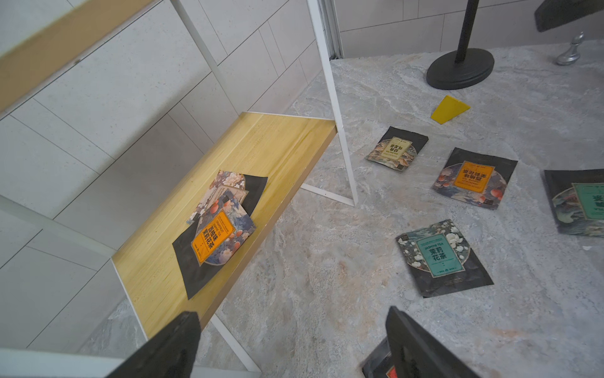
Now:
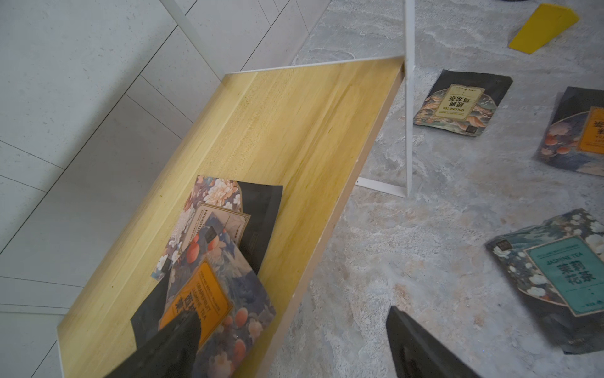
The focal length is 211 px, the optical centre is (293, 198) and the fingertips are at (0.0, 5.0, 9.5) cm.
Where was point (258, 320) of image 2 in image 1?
[247, 232]
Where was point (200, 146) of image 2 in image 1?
[222, 154]
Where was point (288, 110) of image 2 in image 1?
[277, 139]
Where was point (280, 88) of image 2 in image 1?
[275, 126]
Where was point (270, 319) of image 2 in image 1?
[253, 230]
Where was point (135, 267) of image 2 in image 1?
[173, 220]
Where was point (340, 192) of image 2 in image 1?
[295, 181]
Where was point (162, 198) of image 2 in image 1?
[193, 183]
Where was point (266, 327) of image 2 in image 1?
[252, 234]
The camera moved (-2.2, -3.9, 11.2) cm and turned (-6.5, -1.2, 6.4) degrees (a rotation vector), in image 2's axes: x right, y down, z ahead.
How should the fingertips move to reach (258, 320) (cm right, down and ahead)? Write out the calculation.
In image 1: (247, 232)
Lens distortion: small
Without the rotation = (247, 232) rotated by (6.5, 1.2, -6.4) degrees = (255, 212)
Parallax in y = 212 − 320 = -108 px
Pixels from centre = 212 − 198 = 14 px
Depth = (focal length × move down − pixels from centre × move ahead) ÷ parallax = (211 × (-3.9) − 14 × 11.2) ÷ (-108) = (-822.9 − 156.8) ÷ (-108) = -979.7 ÷ (-108) = 9.1 cm
Right of the camera ≈ -1.5 cm
Down from the camera ≈ 4.9 cm
Offset = (right, down, depth) − fingertips = (-1.5, 4.9, 9.1) − (0.0, 5.0, 9.5) = (-1.5, -0.1, -0.4) cm
Between the fingers? yes
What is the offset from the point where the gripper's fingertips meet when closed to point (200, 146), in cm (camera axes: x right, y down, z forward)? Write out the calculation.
In image 1: (222, 154)
Lens distortion: small
Without the rotation = (222, 154) rotated by (6.5, 1.2, -6.4) degrees = (219, 137)
Parallax in x = 219 − 200 = 19 px
Pixels from centre = 219 − 293 = -74 px
Depth = (focal length × move right − pixels from centre × move ahead) ÷ parallax = (211 × (-2.2) − (-74) × 11.2) ÷ 19 = (-464.2 − (-828.8)) ÷ 19 = 364.6 ÷ 19 = 19.2 cm
Right of the camera ≈ -8.5 cm
Down from the camera ≈ -4.4 cm
Offset = (right, down, depth) − fingertips = (-8.5, -4.4, 19.2) − (0.0, 5.0, 9.5) = (-8.5, -9.4, 9.7) cm
Between the fingers? no
